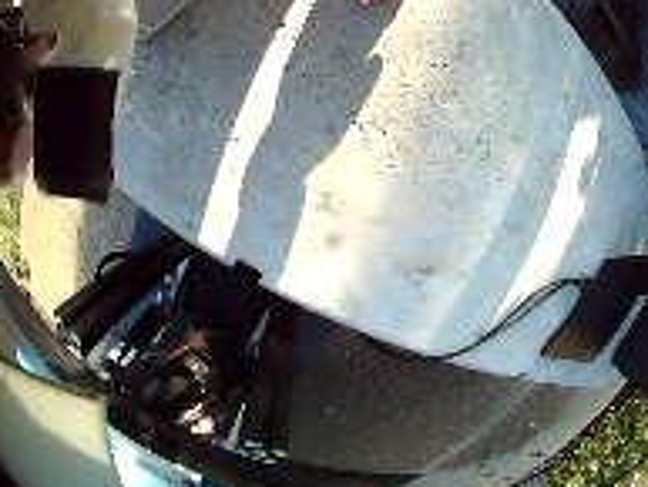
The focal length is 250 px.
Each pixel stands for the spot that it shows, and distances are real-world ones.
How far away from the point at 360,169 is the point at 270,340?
0.294 meters

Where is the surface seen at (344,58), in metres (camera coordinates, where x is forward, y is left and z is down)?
(0.221, -0.015, -0.193)

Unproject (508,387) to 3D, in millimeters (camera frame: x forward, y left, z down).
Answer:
(1232, -1062, 975)

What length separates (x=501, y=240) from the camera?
11.98 inches

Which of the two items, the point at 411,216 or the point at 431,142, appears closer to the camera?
the point at 431,142

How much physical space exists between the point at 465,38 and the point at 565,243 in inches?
14.46

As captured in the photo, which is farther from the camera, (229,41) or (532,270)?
(532,270)

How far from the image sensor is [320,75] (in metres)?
0.230

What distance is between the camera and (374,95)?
23.6 centimetres

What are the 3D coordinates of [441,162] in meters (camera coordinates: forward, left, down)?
(0.264, -0.137, -0.090)

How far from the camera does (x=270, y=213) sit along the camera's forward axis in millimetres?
296

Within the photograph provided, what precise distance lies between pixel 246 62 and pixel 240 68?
1.0 cm

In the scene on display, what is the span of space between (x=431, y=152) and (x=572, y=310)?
480mm

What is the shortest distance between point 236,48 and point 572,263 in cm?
61.2

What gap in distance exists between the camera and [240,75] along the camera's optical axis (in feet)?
0.760

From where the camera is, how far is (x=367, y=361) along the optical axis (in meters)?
1.071

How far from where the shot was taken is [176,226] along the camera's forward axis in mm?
309

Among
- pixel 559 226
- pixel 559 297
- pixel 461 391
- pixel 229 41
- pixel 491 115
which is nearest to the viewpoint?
pixel 229 41

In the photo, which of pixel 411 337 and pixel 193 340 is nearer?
pixel 411 337

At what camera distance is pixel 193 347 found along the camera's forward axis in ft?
1.389

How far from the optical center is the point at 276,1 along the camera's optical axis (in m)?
0.195

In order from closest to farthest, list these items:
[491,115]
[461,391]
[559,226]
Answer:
1. [491,115]
2. [559,226]
3. [461,391]

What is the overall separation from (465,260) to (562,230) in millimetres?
192
